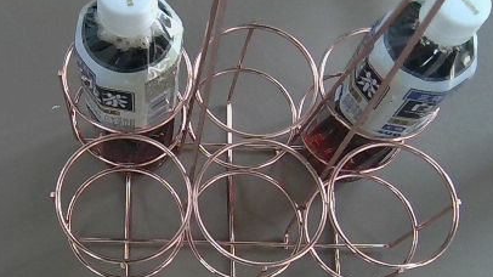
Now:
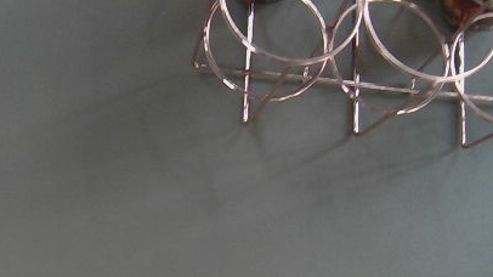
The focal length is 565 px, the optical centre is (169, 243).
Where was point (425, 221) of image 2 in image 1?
out of view
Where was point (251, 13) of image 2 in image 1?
[128, 183]
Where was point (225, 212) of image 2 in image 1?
out of view
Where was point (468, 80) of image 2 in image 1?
[341, 229]
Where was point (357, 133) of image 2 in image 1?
out of view
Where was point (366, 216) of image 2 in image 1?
out of view
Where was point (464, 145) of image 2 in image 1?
out of view
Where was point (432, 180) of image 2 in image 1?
out of view
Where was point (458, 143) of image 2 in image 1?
out of view
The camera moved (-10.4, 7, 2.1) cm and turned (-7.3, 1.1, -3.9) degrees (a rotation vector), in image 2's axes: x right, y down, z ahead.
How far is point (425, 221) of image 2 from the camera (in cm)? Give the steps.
Same point in image 1: out of view, so can't triangulate
Depth: about 44.4 cm
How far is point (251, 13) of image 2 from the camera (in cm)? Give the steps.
Same point in image 1: (128, 183)
Lens distortion: small
Without the rotation = (128, 183) rotated by (7.3, -1.1, 3.9) degrees = (123, 106)
Shift in x = 123 - 251 = -128 px
Pixels from centre = 123 - 169 = -46 px
Depth = (focal length * move right - pixels from centre * move ahead) / shift = (565 * (-10.4) - (-46) * 2.1) / (-128) = (-5876 - (-96.6)) / (-128) = -5779.4 / (-128) = 45.2 cm
